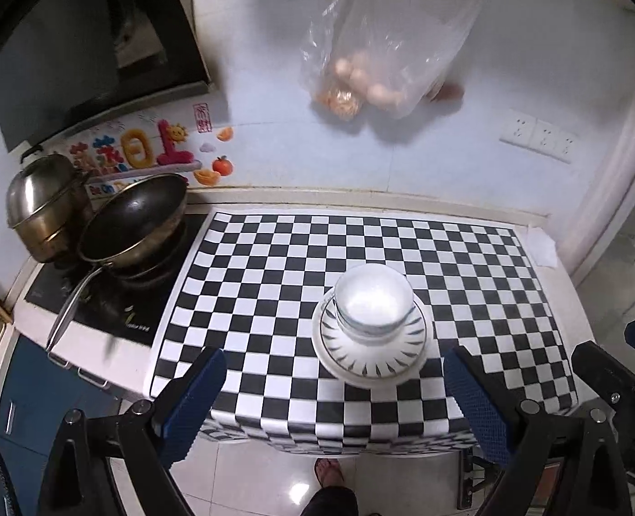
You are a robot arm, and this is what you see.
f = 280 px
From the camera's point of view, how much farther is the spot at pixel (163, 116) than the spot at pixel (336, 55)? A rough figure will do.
approx. 17 centimetres

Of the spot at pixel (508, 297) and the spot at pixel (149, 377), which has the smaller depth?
the spot at pixel (149, 377)

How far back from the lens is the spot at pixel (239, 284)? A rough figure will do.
approx. 57 centimetres

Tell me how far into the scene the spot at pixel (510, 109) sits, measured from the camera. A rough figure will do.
approx. 46 centimetres

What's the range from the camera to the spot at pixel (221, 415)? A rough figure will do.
approx. 38 centimetres

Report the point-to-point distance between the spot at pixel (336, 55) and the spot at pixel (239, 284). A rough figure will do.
approx. 50 centimetres

